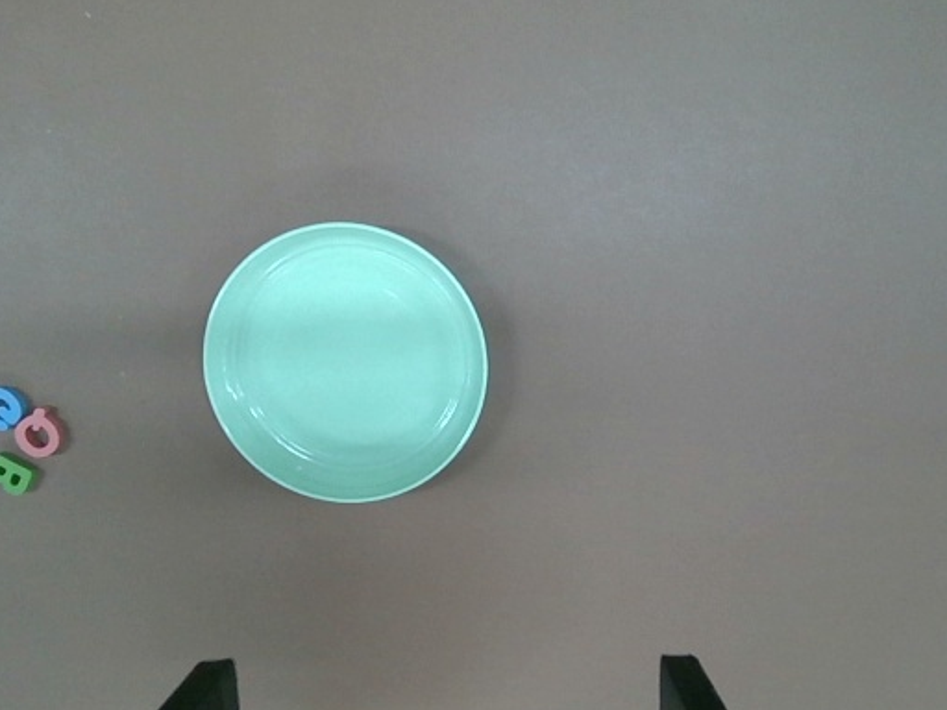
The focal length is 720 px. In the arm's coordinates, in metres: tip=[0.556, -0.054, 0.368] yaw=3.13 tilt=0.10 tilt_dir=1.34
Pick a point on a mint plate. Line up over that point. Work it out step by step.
Mint plate: pixel (344, 361)
Spot straight below the gripper: (487, 388)
Gap right in the picture ≈ -0.104 m
Gap up in the picture ≈ 0.017 m
Picture right, in the arm's axes = (cos(yaw), sin(yaw)) = (cos(3.13), sin(3.13)) = (-1.000, 0.012)
Picture up, in the arm's axes = (-sin(yaw), cos(yaw)) = (-0.012, -1.000)
Move = gap right · picture right + gap up · picture up = -0.104 · (-1.000, 0.012) + 0.017 · (-0.012, -1.000) = (0.104, -0.018) m
Target = tip + move = (0.556, -0.054) + (0.104, -0.018) = (0.660, -0.072) m
Length of the move = √(0.104² + (-0.018)²) = 0.106 m
Lined up before moving (within 0.02 m)? 0.106 ≥ 0.02, so no
